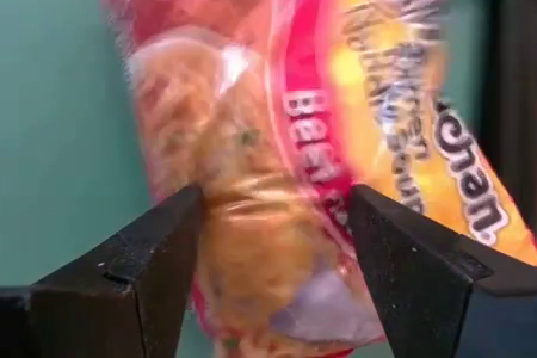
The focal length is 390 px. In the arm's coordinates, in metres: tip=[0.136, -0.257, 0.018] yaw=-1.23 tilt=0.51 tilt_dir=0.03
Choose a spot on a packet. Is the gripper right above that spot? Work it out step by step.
Packet: pixel (272, 143)
Spot straight below the gripper: (286, 211)
Offset right in the picture ≈ -0.006 m
Offset up in the picture ≈ 0.018 m
Picture right, in the arm's axes = (cos(yaw), sin(yaw)) = (cos(-1.23), sin(-1.23)) = (0.334, -0.942)
Picture up, in the arm's axes = (-sin(yaw), cos(yaw)) = (0.942, 0.334)
Move = offset right × picture right + offset up × picture up = -0.006 × (0.334, -0.942) + 0.018 × (0.942, 0.334) = (0.015, 0.012) m
New position = tip + move = (0.136, -0.257) + (0.015, 0.012) = (0.151, -0.245) m
Length of the move = √(0.015² + 0.012²) = 0.019 m
Lined up (within 0.02 m)? 0.019 < 0.02, so yes
